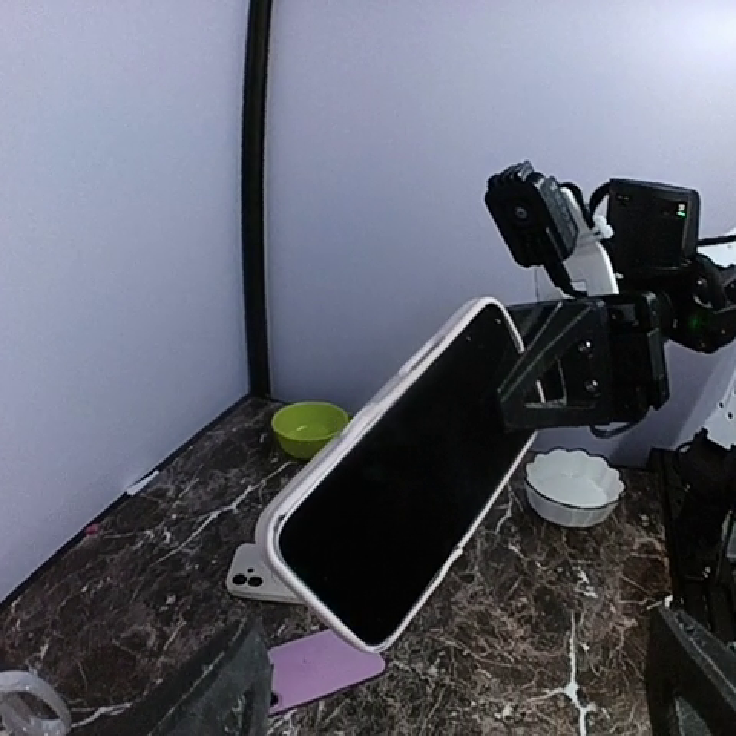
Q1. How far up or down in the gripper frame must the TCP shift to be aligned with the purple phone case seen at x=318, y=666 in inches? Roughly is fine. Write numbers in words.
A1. Thirteen inches down

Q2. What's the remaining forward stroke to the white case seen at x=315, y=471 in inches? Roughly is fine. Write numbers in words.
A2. Three inches

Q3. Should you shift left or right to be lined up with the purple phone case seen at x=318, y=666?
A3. Left

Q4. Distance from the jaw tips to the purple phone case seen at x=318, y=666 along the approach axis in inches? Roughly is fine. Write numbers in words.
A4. Eight inches

